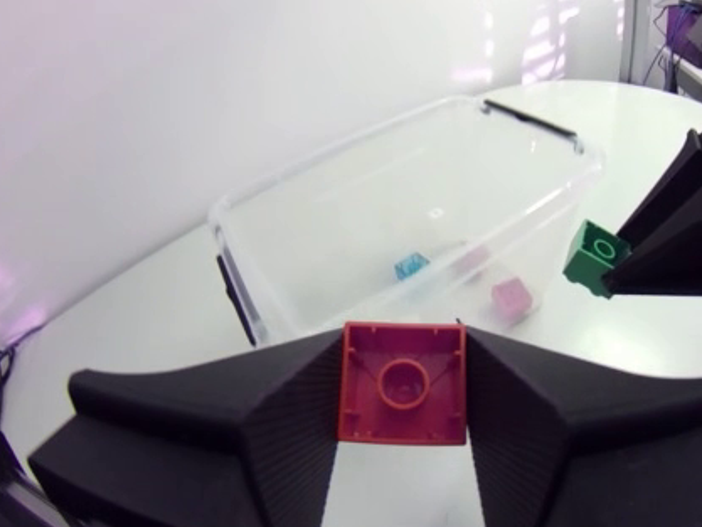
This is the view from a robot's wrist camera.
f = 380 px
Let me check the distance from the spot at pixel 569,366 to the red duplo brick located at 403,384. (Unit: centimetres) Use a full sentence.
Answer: The distance from the spot at pixel 569,366 to the red duplo brick located at 403,384 is 5.0 centimetres.
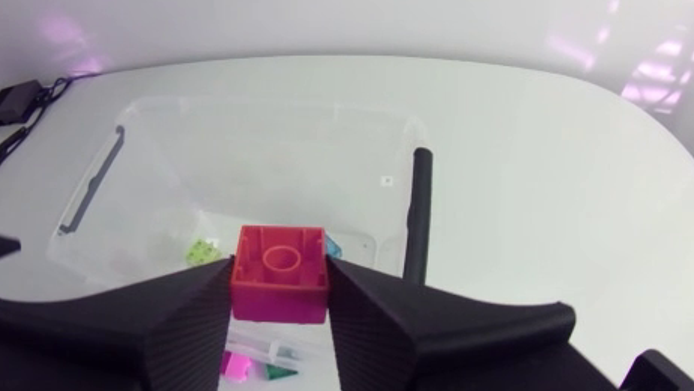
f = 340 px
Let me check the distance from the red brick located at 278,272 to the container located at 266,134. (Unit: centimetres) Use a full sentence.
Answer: The distance from the red brick located at 278,272 to the container located at 266,134 is 20.9 centimetres.
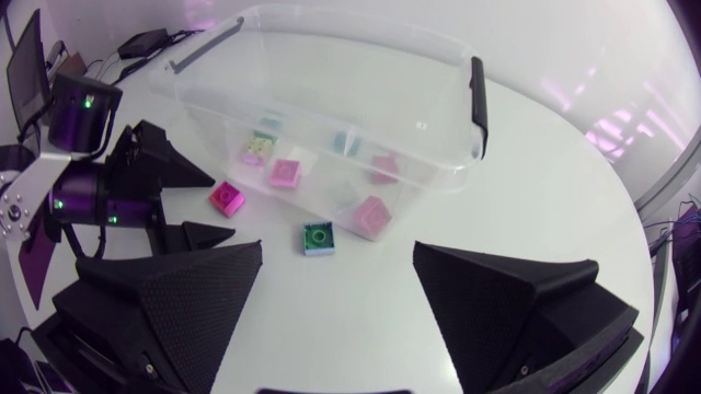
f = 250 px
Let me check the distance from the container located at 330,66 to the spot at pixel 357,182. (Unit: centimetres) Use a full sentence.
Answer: The distance from the container located at 330,66 to the spot at pixel 357,182 is 17.5 centimetres.
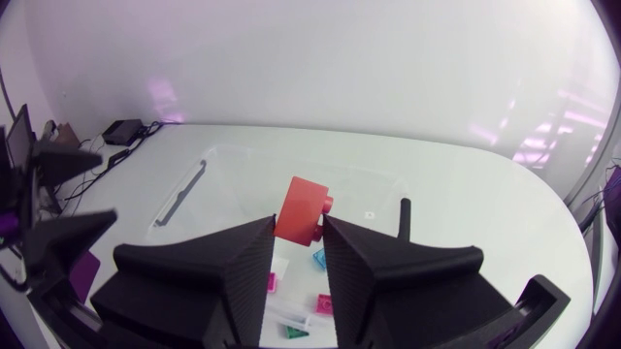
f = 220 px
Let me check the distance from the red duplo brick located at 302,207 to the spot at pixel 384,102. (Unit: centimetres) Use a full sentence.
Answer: The distance from the red duplo brick located at 302,207 to the spot at pixel 384,102 is 50.4 centimetres.
